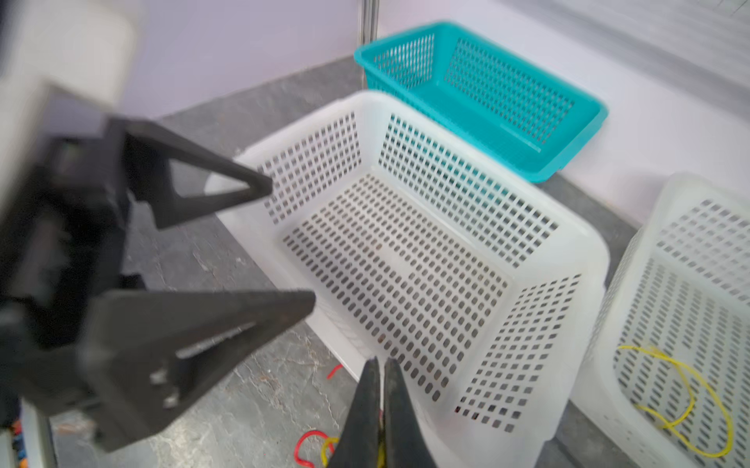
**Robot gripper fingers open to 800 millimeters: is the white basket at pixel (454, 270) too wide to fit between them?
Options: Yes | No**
No

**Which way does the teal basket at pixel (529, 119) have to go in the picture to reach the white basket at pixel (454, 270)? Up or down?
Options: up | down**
down

